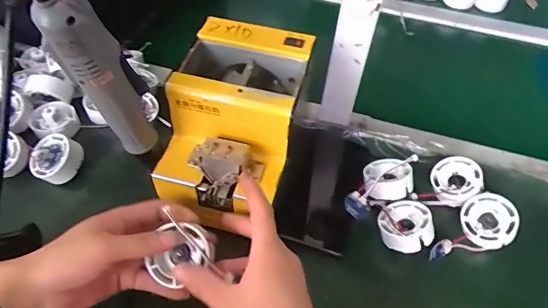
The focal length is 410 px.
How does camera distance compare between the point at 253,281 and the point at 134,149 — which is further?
the point at 134,149

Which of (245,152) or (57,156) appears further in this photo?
(57,156)

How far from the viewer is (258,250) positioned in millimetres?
317

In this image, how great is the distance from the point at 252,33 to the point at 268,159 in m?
0.137

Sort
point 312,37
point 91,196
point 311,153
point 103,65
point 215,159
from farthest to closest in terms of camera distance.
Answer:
point 311,153 → point 91,196 → point 312,37 → point 215,159 → point 103,65

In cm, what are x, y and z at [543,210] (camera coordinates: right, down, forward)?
(30.6, 6.3, 46.8)

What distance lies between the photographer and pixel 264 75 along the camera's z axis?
1.532ft

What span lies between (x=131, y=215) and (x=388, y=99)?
71.4 cm

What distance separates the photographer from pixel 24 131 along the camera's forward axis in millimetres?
521

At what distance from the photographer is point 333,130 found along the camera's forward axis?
0.548 meters

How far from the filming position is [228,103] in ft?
1.265

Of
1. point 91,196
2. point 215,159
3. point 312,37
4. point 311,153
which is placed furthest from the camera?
point 311,153

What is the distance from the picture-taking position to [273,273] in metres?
0.311

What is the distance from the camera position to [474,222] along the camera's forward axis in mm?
450

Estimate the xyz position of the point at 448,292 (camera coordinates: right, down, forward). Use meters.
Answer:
(0.195, 0.154, 0.462)

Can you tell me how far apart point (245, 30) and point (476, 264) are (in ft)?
1.178

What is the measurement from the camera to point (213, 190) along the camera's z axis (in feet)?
1.320

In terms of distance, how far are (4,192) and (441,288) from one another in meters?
0.517

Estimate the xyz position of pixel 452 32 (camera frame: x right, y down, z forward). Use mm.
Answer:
(363, -247, 840)

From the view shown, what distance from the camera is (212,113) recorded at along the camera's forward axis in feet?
1.299

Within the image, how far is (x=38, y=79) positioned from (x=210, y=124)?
0.296 meters

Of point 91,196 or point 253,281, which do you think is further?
point 91,196

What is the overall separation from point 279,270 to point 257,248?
0.93 inches
